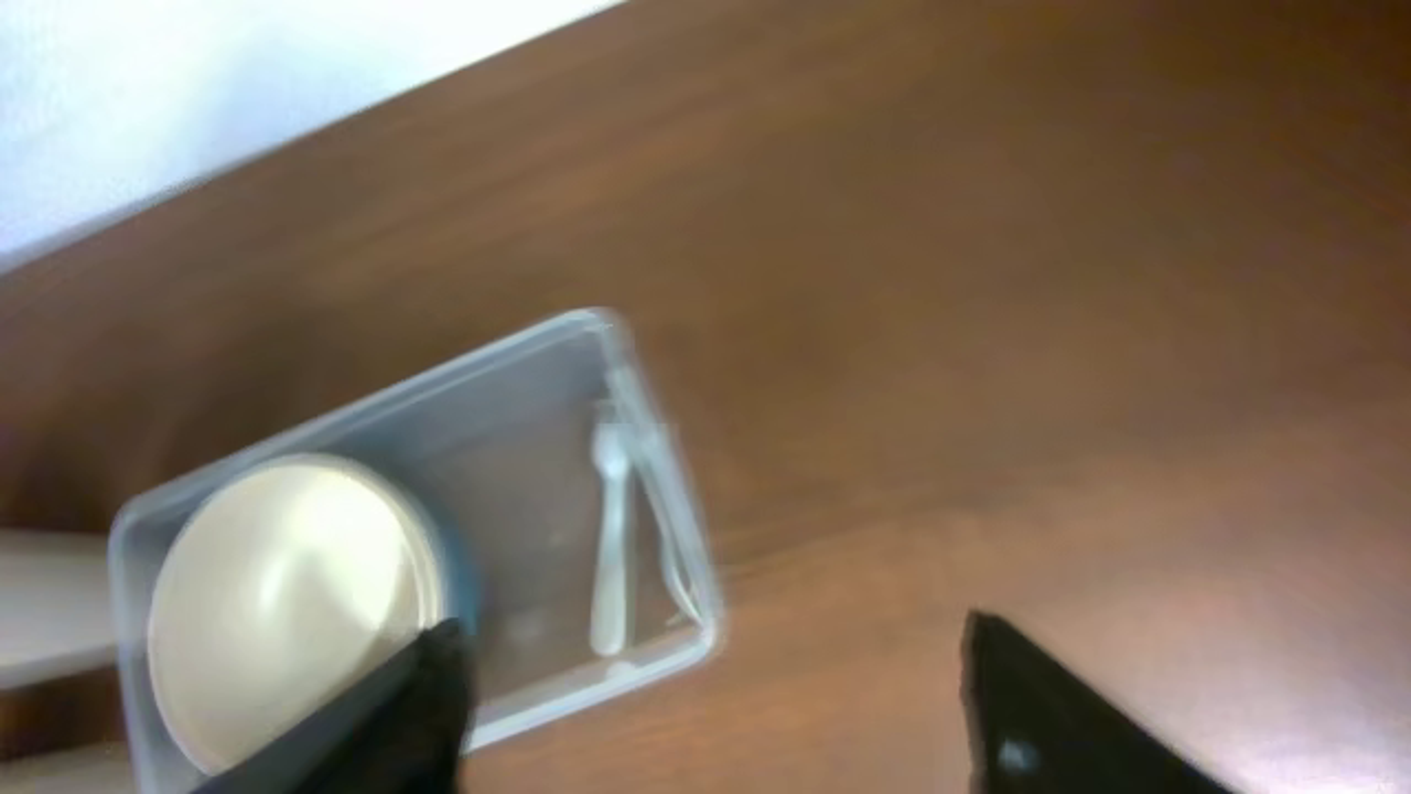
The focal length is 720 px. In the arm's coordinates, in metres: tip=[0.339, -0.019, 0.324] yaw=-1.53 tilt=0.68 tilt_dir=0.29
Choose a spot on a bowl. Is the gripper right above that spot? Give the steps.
Bowl: pixel (300, 583)
Going straight down, the gripper lands at: (811, 584)
Gap right in the picture: about -0.315 m
Gap up in the picture: about -0.004 m
Picture right, in the arm's axes = (cos(yaw), sin(yaw)) = (cos(-1.53), sin(-1.53)) = (0.041, -0.999)
Picture up, in the arm's axes = (-sin(yaw), cos(yaw)) = (0.999, 0.041)
Move = gap right * picture right + gap up * picture up = -0.315 * (0.041, -0.999) + (-0.004) * (0.999, 0.041) = (-0.017, 0.315) m
Goal = tip + move = (0.339, -0.019) + (-0.017, 0.315) = (0.322, 0.296) m
Distance to move = sqrt((-0.017)^2 + 0.315^2) = 0.315 m
Lined up (within 0.02 m)? 0.315 >= 0.02, so no
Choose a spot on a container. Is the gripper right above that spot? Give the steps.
Container: pixel (472, 433)
Going straight down, the gripper lands at: (811, 584)
Gap right in the picture: about -0.219 m
Gap up in the picture: about 0.093 m
Picture right, in the arm's axes = (cos(yaw), sin(yaw)) = (cos(-1.53), sin(-1.53)) = (0.041, -0.999)
Picture up, in the arm's axes = (-sin(yaw), cos(yaw)) = (0.999, 0.041)
Move = gap right * picture right + gap up * picture up = -0.219 * (0.041, -0.999) + 0.093 * (0.999, 0.041) = (0.084, 0.223) m
Goal = tip + move = (0.339, -0.019) + (0.084, 0.223) = (0.423, 0.204) m
Distance to move = sqrt(0.084^2 + 0.223^2) = 0.238 m
Lined up (within 0.02 m)? 0.238 >= 0.02, so no
